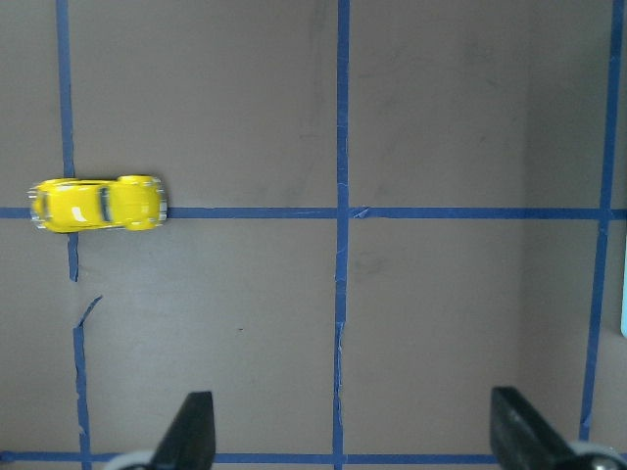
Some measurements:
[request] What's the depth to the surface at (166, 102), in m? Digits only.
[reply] 0.401
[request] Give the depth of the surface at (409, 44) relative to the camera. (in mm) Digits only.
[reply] 394
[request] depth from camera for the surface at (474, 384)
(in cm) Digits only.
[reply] 43.7
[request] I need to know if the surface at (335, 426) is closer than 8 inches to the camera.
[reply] no
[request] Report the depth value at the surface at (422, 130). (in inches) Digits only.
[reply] 15.9
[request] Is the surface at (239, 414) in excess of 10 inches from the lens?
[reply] yes
